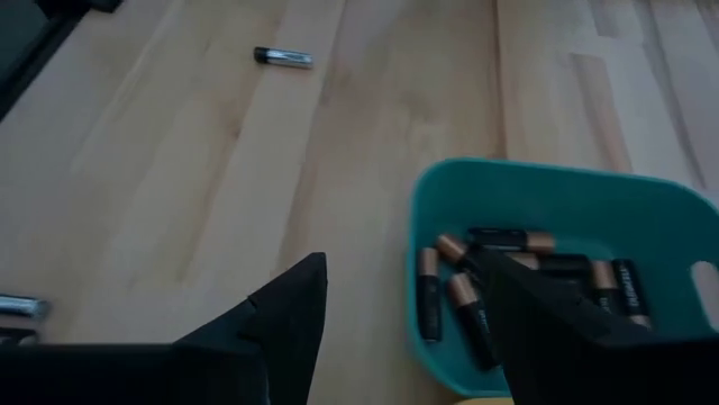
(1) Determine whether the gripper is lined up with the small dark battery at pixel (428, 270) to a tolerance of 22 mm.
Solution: Nope.
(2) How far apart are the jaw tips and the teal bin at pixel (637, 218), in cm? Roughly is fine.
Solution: 17 cm.
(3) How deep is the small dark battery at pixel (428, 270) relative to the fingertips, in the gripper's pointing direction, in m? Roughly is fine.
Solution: 0.08 m.
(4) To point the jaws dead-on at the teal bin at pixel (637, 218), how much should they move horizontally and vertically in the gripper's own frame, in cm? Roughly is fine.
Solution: 14 cm right; 2 cm down.
